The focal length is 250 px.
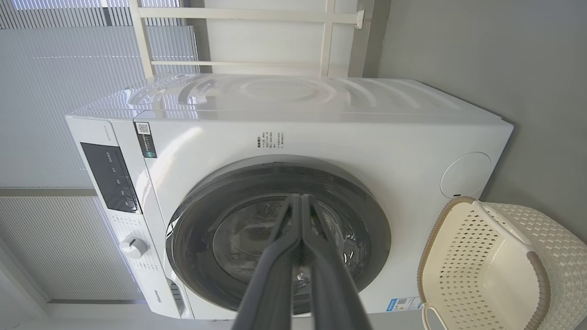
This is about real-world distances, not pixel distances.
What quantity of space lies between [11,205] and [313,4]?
1.97m

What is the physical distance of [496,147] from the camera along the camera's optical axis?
0.45 m

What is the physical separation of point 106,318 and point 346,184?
84.21 inches

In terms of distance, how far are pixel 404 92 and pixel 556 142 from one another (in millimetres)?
277

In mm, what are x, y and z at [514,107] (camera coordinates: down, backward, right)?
(-104, -441, 402)

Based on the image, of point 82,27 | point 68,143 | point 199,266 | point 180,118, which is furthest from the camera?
point 68,143

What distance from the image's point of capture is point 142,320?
164.5cm

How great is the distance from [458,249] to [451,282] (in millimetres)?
69

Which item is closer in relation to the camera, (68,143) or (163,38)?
(163,38)

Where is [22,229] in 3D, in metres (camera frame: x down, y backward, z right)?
(0.401, -1.465, -1.675)

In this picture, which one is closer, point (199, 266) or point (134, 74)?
point (199, 266)

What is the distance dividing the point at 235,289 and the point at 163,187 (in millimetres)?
285

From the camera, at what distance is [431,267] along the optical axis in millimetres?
526

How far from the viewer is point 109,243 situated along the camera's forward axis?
5.123ft

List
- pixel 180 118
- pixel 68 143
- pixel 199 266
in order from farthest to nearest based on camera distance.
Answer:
pixel 68 143 > pixel 199 266 > pixel 180 118

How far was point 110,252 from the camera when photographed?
159.9 cm

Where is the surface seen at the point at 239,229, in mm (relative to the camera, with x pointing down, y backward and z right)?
(138, -533, -114)

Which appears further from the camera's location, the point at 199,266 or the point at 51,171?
the point at 51,171

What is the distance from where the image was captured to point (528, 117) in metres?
0.42

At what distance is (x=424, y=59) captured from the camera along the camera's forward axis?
2.341 feet

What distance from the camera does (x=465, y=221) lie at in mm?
475

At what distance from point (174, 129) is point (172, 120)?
0.01m

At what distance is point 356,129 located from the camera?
1.349 feet
